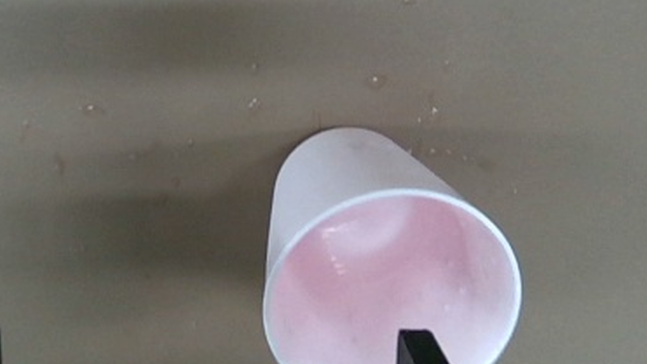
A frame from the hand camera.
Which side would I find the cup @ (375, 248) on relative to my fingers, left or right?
right
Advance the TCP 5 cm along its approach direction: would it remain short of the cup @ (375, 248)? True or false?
true
